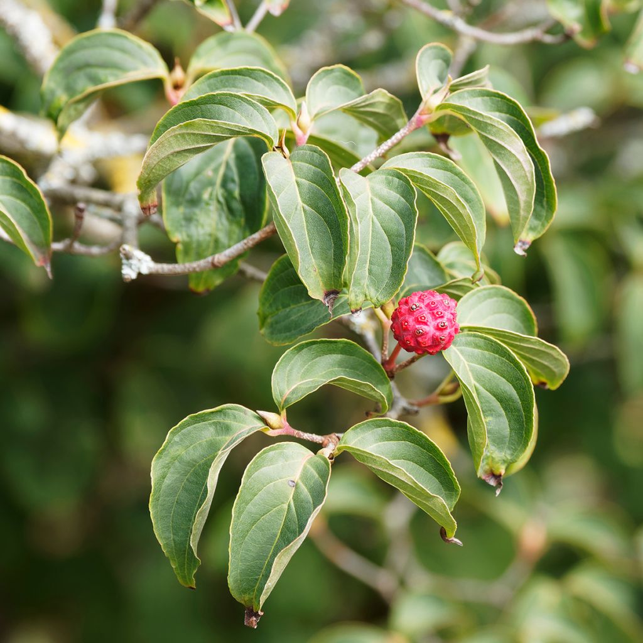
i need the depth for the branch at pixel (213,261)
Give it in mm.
approx. 346 millimetres
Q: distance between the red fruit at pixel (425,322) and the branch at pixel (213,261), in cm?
approx. 8 centimetres
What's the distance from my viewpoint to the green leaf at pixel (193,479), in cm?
approx. 31 centimetres
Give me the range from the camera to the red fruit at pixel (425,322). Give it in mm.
approx. 313 millimetres
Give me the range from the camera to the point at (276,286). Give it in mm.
approx. 341 millimetres
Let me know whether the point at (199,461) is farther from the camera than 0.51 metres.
no
